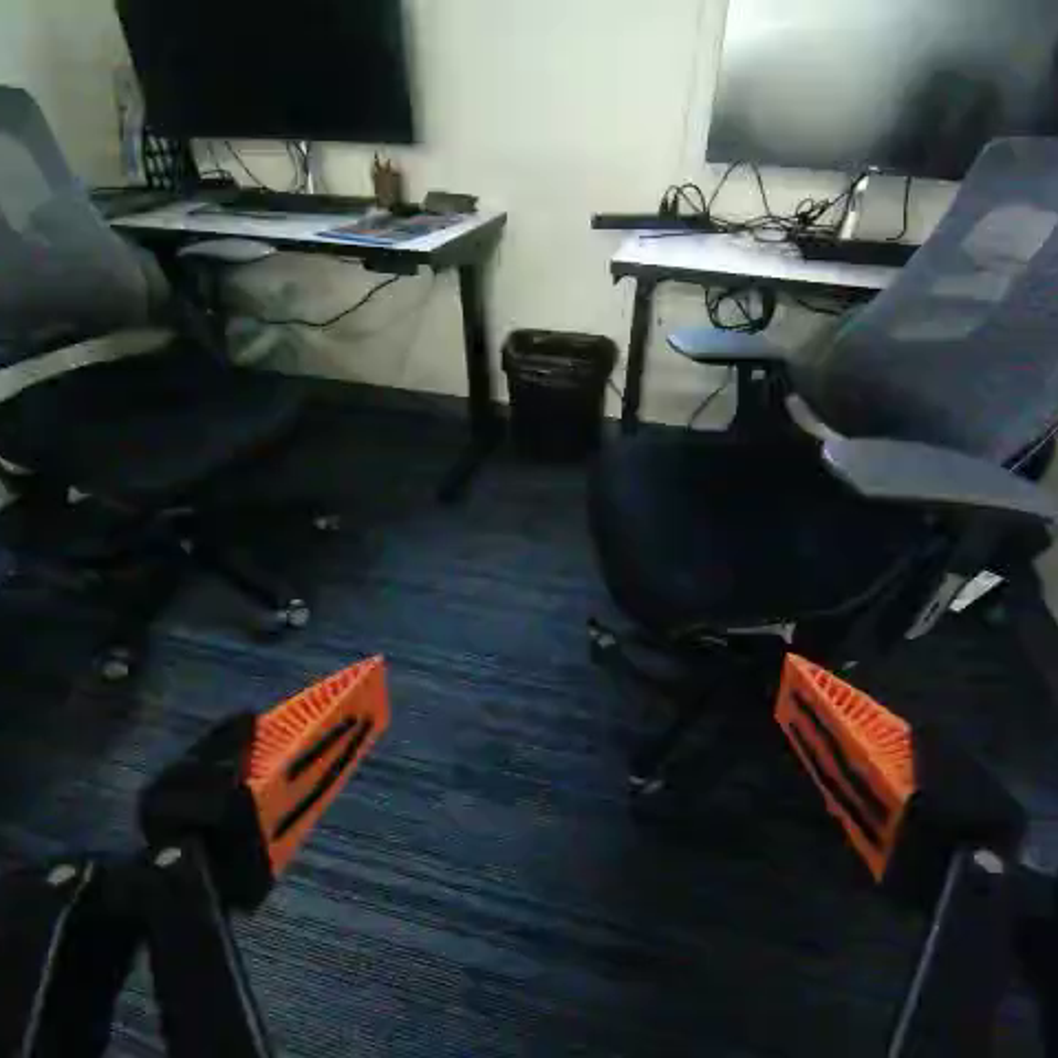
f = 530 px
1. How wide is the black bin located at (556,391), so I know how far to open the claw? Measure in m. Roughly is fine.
0.3 m
